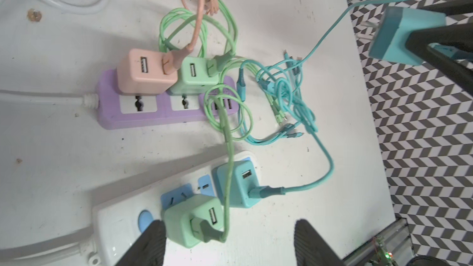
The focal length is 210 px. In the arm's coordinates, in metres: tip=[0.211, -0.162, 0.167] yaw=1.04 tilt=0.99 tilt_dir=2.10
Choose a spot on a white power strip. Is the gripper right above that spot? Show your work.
White power strip: at (116, 218)
Going straight down, the gripper lands at: (140, 213)
Offset right in the picture: about -0.019 m
Offset up in the picture: about -0.003 m
Picture right, in the arm's axes = (cos(yaw), sin(yaw)) = (cos(1.04), sin(1.04)) = (0.506, 0.862)
Picture up, in the arm's axes = (-sin(yaw), cos(yaw)) = (-0.862, 0.506)
Move = offset right * picture right + offset up * picture up = -0.019 * (0.506, 0.862) + (-0.003) * (-0.862, 0.506) = (-0.007, -0.018) m
New position = tip + move = (0.211, -0.162) + (-0.007, -0.018) = (0.204, -0.180) m
Length of the move = sqrt((-0.007)^2 + (-0.018)^2) = 0.019 m
Lined up (within 0.02 m)? 0.019 < 0.02, so yes
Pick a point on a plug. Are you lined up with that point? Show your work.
Plug: at (401, 38)
Going straight down, the gripper lands at: (140, 213)
Offset right in the picture: about 0.157 m
Offset up in the picture: about 0.139 m
Picture right, in the arm's axes = (cos(yaw), sin(yaw)) = (cos(1.04), sin(1.04)) = (0.506, 0.862)
Picture up, in the arm's axes = (-sin(yaw), cos(yaw)) = (-0.862, 0.506)
Move = offset right * picture right + offset up * picture up = 0.157 * (0.506, 0.862) + 0.139 * (-0.862, 0.506) = (-0.040, 0.206) m
New position = tip + move = (0.211, -0.162) + (-0.040, 0.206) = (0.171, 0.044) m
Length of the move = sqrt((-0.040)^2 + 0.206^2) = 0.210 m
Lined up (within 0.02 m)? 0.210 >= 0.02, so no
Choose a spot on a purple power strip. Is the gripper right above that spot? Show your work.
Purple power strip: at (109, 113)
Going straight down, the gripper lands at: (140, 213)
Offset right in the picture: about -0.039 m
Offset up in the picture: about 0.079 m
Picture right, in the arm's axes = (cos(yaw), sin(yaw)) = (cos(1.04), sin(1.04)) = (0.506, 0.862)
Picture up, in the arm's axes = (-sin(yaw), cos(yaw)) = (-0.862, 0.506)
Move = offset right * picture right + offset up * picture up = -0.039 * (0.506, 0.862) + 0.079 * (-0.862, 0.506) = (-0.088, 0.006) m
New position = tip + move = (0.211, -0.162) + (-0.088, 0.006) = (0.123, -0.156) m
Length of the move = sqrt((-0.088)^2 + 0.006^2) = 0.088 m
Lined up (within 0.02 m)? 0.088 >= 0.02, so no
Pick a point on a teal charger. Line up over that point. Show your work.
Teal charger: at (237, 181)
Going straight down, the gripper lands at: (140, 213)
Offset right in the picture: about 0.078 m
Offset up in the picture: about 0.026 m
Picture right, in the arm's axes = (cos(yaw), sin(yaw)) = (cos(1.04), sin(1.04)) = (0.506, 0.862)
Picture up, in the arm's axes = (-sin(yaw), cos(yaw)) = (-0.862, 0.506)
Move = offset right * picture right + offset up * picture up = 0.078 * (0.506, 0.862) + 0.026 * (-0.862, 0.506) = (0.017, 0.080) m
New position = tip + move = (0.211, -0.162) + (0.017, 0.080) = (0.228, -0.082) m
Length of the move = sqrt(0.017^2 + 0.080^2) = 0.082 m
Lined up before moving (within 0.02 m)? 0.082 >= 0.02, so no
